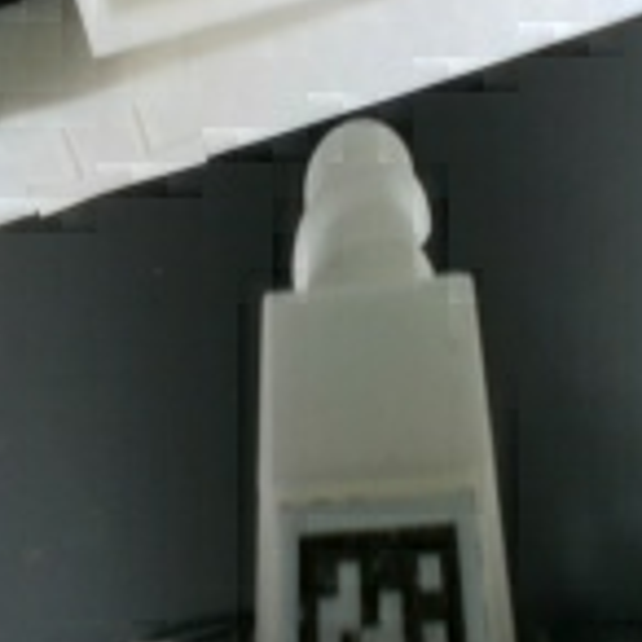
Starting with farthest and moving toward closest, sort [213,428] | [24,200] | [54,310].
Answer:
[213,428] → [54,310] → [24,200]

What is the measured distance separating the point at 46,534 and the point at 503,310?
22.6 cm

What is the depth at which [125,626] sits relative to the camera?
1.295ft

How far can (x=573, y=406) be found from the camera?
32.4 centimetres

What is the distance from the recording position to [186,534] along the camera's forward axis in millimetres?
354

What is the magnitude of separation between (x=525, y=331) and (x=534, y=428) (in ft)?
0.15

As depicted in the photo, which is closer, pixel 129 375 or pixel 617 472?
pixel 129 375

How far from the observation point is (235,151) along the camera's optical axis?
0.24 m

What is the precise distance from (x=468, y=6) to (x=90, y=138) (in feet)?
0.35

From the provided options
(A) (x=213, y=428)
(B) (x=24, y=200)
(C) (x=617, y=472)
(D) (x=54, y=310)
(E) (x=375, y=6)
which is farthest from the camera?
(C) (x=617, y=472)

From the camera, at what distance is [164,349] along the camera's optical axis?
11.26 inches

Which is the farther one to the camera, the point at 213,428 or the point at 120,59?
the point at 213,428

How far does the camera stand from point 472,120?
0.783 feet

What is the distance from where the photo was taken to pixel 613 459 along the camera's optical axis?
0.35 metres

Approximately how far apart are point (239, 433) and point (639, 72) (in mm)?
184

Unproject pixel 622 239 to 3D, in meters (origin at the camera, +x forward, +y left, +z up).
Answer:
(0.272, -0.120, 0.018)

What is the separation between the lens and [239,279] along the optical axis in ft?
0.88

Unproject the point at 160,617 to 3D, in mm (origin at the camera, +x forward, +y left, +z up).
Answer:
(392, 90, -93)

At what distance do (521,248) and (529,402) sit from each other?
65 millimetres

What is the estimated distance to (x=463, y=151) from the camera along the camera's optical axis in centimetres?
24.5

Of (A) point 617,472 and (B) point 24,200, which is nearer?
(B) point 24,200

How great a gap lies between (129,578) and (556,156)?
0.813ft

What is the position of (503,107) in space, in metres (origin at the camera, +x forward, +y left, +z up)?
(0.237, -0.063, 0.041)
